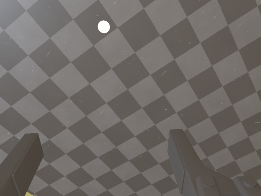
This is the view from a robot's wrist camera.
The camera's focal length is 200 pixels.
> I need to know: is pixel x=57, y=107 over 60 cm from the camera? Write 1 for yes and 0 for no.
0
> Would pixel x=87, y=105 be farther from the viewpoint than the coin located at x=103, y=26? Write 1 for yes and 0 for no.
1
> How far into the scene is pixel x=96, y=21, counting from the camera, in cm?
33.8 cm
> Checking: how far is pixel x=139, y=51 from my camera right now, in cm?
36.5 cm
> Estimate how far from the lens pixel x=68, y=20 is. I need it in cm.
33.5 cm
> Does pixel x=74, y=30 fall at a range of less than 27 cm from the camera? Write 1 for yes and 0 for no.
0
